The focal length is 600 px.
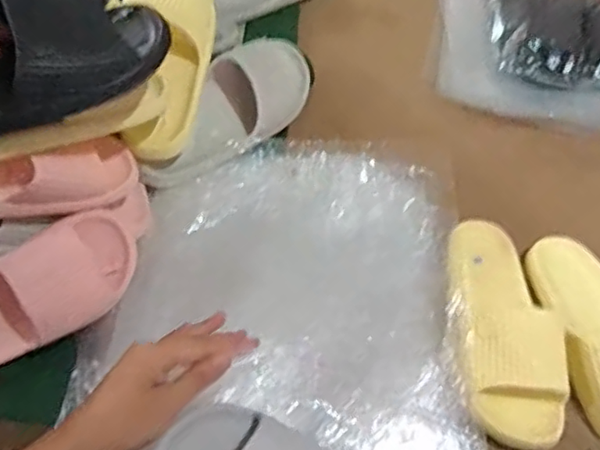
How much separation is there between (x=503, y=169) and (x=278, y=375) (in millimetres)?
426

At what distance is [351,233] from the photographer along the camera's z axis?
0.657 meters

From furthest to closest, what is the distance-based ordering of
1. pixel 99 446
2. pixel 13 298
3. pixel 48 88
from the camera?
1. pixel 13 298
2. pixel 48 88
3. pixel 99 446

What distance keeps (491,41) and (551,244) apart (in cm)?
31.8

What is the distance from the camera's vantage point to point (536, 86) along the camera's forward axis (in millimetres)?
804

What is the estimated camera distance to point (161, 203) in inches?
25.73

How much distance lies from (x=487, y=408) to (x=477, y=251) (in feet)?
0.539

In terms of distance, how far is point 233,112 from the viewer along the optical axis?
2.278ft

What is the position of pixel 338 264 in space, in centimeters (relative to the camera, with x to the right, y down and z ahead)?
(4.1, 4.2, 63.8)

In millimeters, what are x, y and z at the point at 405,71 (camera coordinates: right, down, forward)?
(150, -220, 853)

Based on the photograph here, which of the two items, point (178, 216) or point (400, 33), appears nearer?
point (178, 216)

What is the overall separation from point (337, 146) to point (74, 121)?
0.311 metres

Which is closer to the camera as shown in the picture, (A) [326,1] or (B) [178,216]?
(B) [178,216]

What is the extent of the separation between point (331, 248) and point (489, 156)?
29.0cm

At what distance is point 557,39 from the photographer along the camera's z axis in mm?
797

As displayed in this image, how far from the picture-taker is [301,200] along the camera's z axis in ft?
2.227

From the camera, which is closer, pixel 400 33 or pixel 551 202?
pixel 551 202

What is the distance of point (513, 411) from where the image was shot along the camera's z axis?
561 millimetres

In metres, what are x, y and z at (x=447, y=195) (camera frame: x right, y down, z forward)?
(0.167, -0.033, 0.680)

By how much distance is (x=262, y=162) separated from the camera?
2.300 ft

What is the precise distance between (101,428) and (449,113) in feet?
1.989

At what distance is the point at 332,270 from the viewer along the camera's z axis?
2.080ft

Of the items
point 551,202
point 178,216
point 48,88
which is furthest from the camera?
point 551,202
